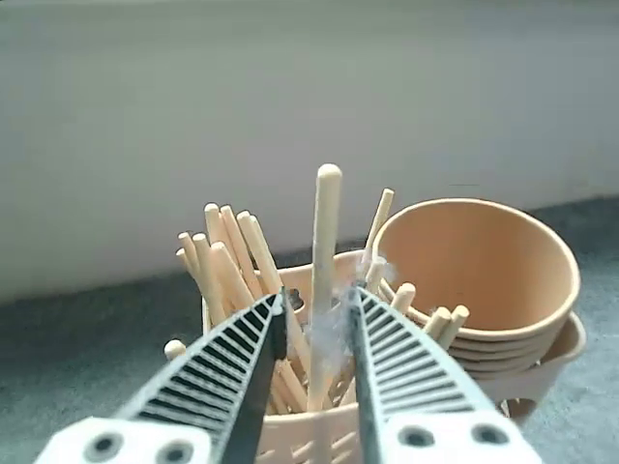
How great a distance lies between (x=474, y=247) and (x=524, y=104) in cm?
26.9

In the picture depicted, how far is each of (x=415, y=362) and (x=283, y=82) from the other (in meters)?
0.289

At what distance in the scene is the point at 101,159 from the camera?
0.344 m

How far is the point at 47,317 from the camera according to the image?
390 millimetres

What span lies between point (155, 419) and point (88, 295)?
1.231 ft

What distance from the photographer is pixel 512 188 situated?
472 millimetres

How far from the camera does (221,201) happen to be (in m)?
0.394

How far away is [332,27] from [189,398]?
0.301 meters

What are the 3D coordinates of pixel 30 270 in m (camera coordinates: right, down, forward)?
(-0.248, 0.034, 0.390)

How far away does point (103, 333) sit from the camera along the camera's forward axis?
374 mm

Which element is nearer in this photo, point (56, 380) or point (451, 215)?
point (451, 215)

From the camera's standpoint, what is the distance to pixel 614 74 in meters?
0.400

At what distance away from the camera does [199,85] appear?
1.074 ft

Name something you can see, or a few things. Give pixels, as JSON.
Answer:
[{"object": "upright chopstick", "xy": [328, 222]}]

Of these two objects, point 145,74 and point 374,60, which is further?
point 374,60

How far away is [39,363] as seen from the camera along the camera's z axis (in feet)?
1.154

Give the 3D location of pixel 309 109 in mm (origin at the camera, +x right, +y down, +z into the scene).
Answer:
(1, -101, 361)

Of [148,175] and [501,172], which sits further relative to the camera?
[501,172]
